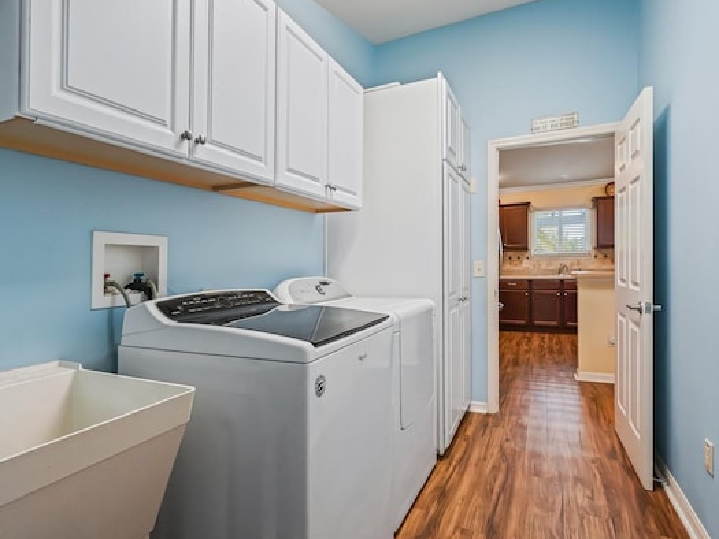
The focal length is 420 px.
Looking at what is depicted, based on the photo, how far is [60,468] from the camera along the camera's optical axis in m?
0.69

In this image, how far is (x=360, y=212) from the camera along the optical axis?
2.57 meters

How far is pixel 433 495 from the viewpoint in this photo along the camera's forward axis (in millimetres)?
2031

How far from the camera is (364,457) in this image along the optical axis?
1.35 metres

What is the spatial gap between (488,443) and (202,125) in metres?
2.39

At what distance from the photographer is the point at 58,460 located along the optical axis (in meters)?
0.69

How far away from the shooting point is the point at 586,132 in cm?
284

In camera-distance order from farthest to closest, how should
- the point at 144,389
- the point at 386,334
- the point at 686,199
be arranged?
the point at 686,199, the point at 386,334, the point at 144,389

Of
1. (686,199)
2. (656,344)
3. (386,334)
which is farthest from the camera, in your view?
(656,344)

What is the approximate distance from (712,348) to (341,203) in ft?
5.29

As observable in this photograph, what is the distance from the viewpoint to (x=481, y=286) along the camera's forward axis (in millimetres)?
3157

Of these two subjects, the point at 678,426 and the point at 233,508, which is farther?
the point at 678,426

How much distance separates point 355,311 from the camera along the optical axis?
171cm

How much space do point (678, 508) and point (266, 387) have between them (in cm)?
198

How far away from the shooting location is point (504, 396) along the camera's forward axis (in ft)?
11.6

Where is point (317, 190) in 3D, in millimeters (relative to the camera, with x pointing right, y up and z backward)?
(-193, 355, -1872)

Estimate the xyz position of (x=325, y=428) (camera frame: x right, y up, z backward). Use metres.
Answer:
(-0.09, -0.42, -1.11)

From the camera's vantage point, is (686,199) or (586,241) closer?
(686,199)

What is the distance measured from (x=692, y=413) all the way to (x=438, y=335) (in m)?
1.13

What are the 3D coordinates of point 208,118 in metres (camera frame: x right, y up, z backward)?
(-0.46, 0.46, -1.26)

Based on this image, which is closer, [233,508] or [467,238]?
[233,508]

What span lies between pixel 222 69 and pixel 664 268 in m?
2.30

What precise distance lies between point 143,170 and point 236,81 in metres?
0.42
